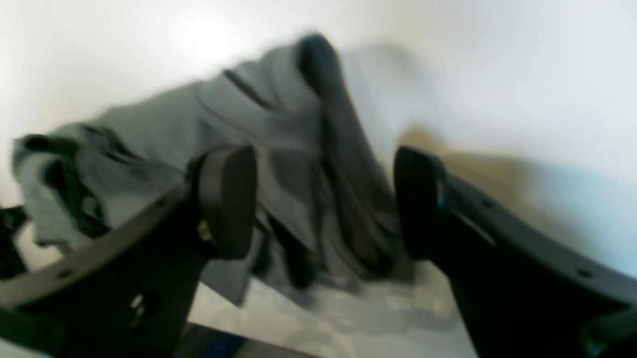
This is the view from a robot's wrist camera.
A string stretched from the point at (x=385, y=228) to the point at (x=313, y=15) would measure 11.6 centimetres.
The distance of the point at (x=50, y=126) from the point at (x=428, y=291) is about 39.3 centimetres.
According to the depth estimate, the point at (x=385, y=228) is 14.0 centimetres from the camera.
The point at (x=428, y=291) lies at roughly 17.3 centimetres from the camera.
